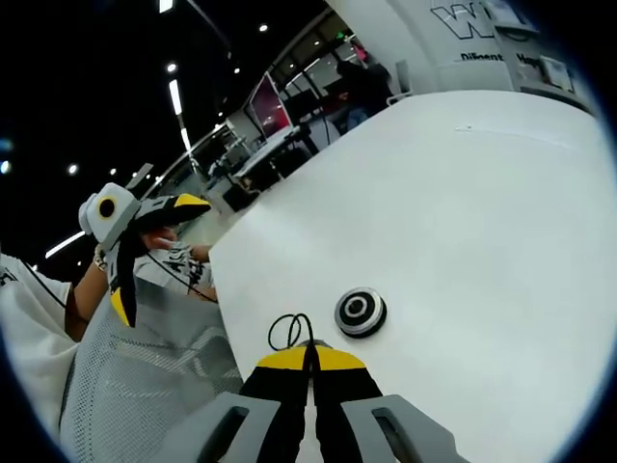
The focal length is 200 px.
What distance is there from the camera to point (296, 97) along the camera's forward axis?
6.812ft

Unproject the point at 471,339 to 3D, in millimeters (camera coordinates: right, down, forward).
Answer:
(116, 68, 101)

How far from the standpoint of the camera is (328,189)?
392 millimetres

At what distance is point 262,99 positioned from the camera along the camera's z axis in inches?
24.68

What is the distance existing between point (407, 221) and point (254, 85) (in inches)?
190.21

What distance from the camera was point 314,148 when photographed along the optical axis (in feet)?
2.510

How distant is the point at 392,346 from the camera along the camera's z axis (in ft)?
0.447

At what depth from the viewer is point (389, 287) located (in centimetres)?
17.5

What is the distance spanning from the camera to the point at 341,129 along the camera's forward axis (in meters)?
1.766

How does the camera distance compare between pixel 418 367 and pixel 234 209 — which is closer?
pixel 418 367

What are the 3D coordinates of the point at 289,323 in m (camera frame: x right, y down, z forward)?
(-0.023, 0.086, 0.209)

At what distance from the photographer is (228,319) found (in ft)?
0.881

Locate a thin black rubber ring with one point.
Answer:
(288, 331)

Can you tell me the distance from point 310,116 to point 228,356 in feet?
8.485

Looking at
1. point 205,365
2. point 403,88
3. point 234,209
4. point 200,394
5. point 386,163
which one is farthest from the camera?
point 234,209

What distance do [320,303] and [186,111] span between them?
432.5 centimetres

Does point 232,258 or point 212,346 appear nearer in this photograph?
point 212,346

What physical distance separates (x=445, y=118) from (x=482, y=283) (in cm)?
49.0
